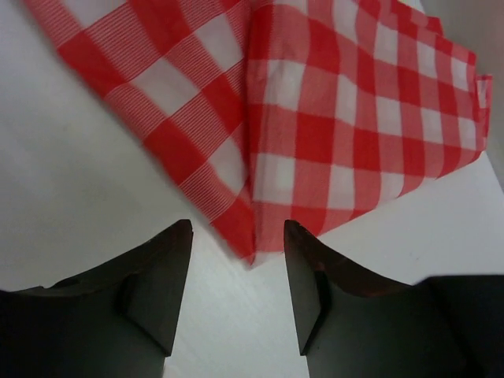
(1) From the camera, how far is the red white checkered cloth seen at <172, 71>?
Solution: ~18.6 cm
